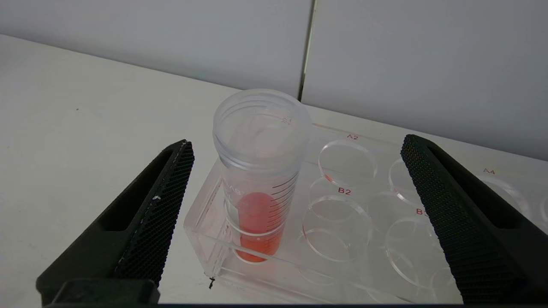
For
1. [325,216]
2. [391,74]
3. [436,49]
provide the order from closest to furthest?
1. [325,216]
2. [436,49]
3. [391,74]

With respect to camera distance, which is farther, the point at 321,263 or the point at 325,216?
the point at 325,216

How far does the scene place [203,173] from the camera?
0.725 ft

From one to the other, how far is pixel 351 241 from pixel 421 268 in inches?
1.76

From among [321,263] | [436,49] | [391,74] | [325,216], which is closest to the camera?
[321,263]

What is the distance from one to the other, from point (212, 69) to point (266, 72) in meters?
0.060

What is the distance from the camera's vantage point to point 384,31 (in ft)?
0.719

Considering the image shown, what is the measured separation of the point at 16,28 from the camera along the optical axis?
31.8 cm

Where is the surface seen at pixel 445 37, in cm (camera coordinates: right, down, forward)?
(12.9, -9.2, 21.0)

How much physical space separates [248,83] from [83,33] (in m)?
0.188

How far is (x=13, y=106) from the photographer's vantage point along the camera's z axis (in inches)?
10.07

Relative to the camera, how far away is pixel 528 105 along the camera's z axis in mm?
234

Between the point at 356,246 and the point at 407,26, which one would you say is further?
the point at 407,26

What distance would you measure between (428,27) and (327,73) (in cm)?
8.7

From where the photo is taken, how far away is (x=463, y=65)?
22.3cm

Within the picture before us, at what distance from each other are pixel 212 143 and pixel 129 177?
7.0cm

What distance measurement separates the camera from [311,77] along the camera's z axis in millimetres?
267

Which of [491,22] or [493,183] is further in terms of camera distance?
[493,183]

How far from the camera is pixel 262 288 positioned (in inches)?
6.71

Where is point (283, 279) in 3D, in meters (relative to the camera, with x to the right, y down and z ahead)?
(0.005, 0.076, 0.174)

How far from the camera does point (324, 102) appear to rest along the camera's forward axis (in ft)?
0.929

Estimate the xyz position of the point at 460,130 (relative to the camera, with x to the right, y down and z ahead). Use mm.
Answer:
(178, -26, 268)

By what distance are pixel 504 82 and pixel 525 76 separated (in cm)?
1.3
